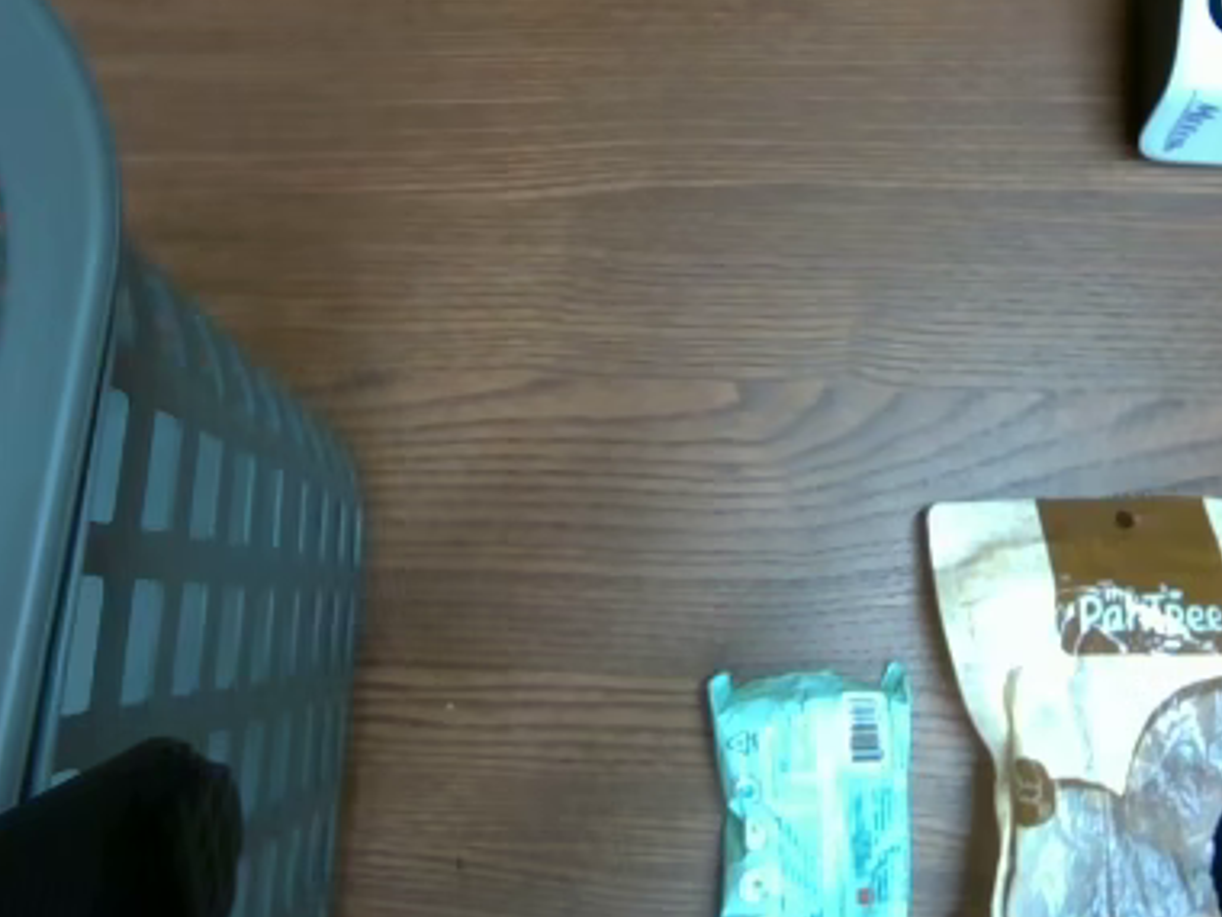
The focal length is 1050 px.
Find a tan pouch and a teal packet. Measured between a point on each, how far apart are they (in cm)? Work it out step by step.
Tan pouch: pixel (1133, 606), depth ≈ 39.0 cm
Teal packet: pixel (811, 731), depth ≈ 39.5 cm
Difference in the image plane ≈ 12.9 cm
Depth difference = 39.5 − 39.0 = 0.5 cm
Distance = √(difference in the image plane² + depth difference²) = √(12.9² + 0.5²) = 12.9 cm
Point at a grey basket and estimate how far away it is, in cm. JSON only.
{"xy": [24, 513], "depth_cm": 13.1}
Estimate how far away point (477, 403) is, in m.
0.441
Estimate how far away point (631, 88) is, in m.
0.466
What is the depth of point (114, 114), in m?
0.469
